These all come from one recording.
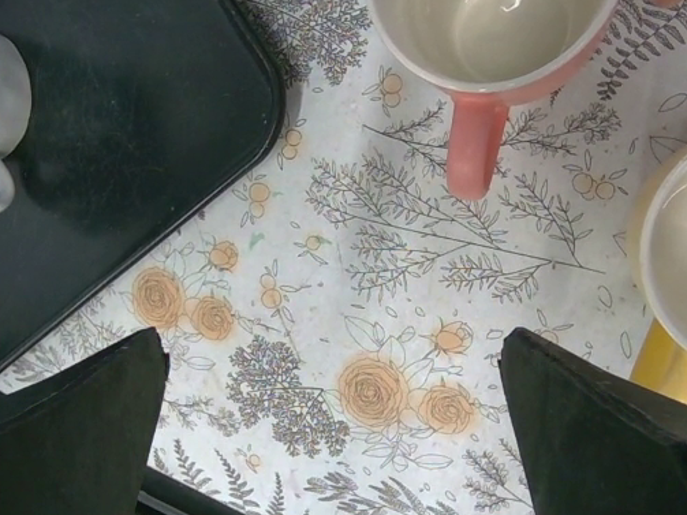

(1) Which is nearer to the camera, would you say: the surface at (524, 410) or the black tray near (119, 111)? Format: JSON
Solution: {"estimate": "surface at (524, 410)"}
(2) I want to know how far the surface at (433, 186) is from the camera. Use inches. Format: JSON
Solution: {"estimate_in": 11.9}
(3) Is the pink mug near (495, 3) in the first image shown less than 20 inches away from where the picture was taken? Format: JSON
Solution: {"estimate": true}
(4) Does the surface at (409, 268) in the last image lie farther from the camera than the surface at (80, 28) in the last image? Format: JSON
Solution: {"estimate": false}
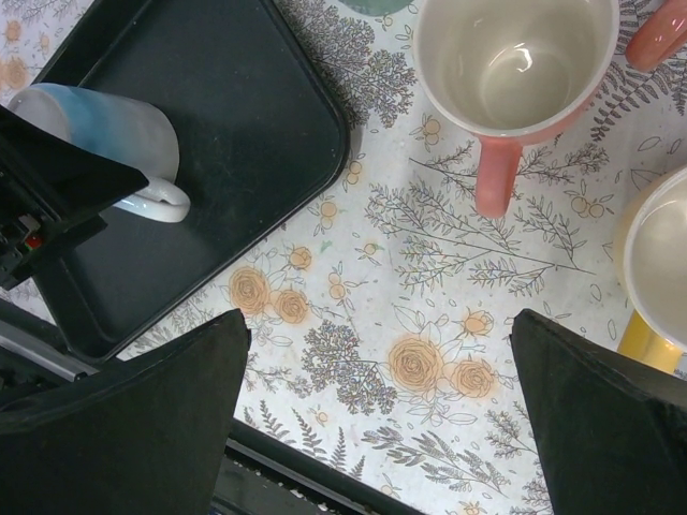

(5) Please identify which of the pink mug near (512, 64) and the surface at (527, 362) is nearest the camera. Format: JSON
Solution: {"estimate": "surface at (527, 362)"}
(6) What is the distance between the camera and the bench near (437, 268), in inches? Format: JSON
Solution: {"estimate_in": 12.3}
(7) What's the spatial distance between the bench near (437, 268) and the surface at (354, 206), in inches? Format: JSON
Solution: {"estimate_in": 2.9}
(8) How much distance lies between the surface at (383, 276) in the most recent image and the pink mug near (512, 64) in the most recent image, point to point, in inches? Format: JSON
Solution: {"estimate_in": 6.3}
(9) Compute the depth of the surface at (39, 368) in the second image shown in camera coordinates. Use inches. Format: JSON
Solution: {"estimate_in": 19.9}
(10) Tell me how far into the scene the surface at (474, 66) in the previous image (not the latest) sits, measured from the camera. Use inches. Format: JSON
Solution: {"estimate_in": 11.3}
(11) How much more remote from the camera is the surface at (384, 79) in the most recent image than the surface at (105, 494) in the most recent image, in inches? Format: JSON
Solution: {"estimate_in": 9.4}
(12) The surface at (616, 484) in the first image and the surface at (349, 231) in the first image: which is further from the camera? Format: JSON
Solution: {"estimate": "surface at (349, 231) in the first image"}
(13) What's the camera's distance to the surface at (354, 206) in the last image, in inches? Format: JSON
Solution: {"estimate_in": 13.2}
